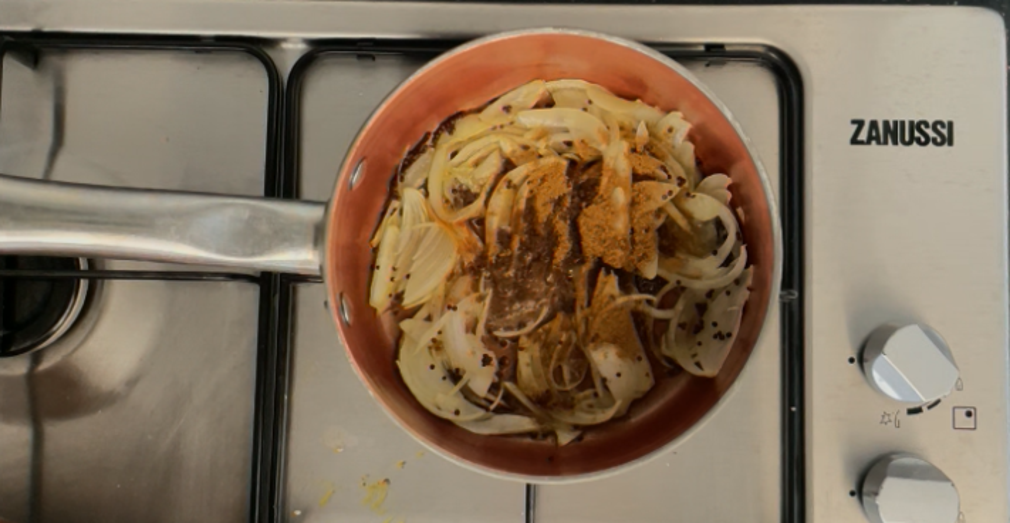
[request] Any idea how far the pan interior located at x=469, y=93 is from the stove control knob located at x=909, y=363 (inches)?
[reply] Somewhere around 8.4 in.
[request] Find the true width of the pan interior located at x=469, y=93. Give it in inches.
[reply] Roughly 7.3 in.
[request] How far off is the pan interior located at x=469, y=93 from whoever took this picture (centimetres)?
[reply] I'd say 38.1 cm.
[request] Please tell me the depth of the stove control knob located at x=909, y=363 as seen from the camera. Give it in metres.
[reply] Roughly 0.356 m.
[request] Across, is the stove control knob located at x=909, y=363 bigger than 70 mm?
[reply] no
